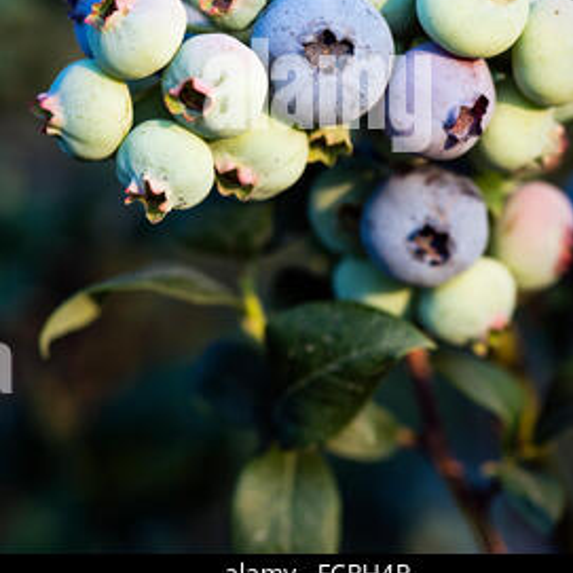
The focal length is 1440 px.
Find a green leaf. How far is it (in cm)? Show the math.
Location: (134, 282)
Edges: (47, 320), (225, 286)
Size in pixels = sqrt((225 - 47)**2 + (320 - 286)**2) = 181 px
Real size ~ 2.5 cm
Distance from the camera = focal length * real size / size in pixels = 1440 * 2.5 / 181 = 19.9 cm
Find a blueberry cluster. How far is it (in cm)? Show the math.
Location: (339, 94)
Edges: (77, 26), (559, 157)
Size in pixels = sqrt((559 - 77)**2 + (157 - 26)**2) = 499 px
Real size ~ 5.6 cm
Distance from the camera = focal length * real size / size in pixels = 1440 * 5.6 / 499 = 16.2 cm
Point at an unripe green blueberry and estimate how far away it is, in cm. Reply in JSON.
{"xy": [472, 3], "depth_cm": 15.7}
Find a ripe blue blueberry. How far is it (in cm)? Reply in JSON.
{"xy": [324, 56], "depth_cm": 15.6}
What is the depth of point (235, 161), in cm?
16.2
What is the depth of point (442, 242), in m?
0.177
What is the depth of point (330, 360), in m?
0.186
